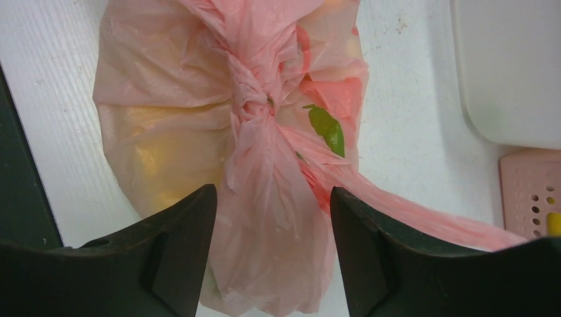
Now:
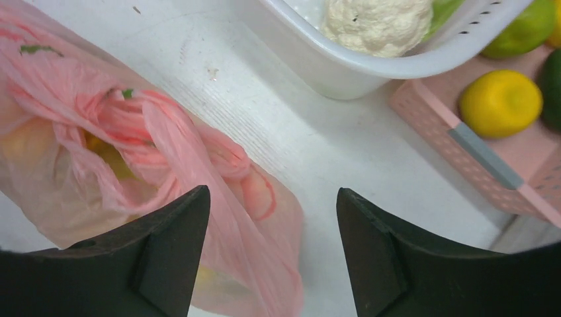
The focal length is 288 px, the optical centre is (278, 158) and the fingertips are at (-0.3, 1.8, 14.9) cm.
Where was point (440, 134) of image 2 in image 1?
[522, 210]
